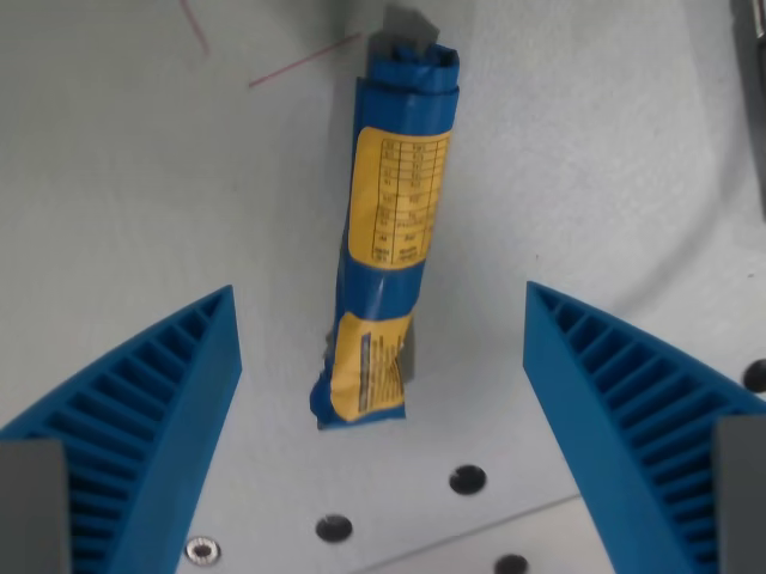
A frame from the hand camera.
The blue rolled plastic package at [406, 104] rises 3.6 centimetres from the table.
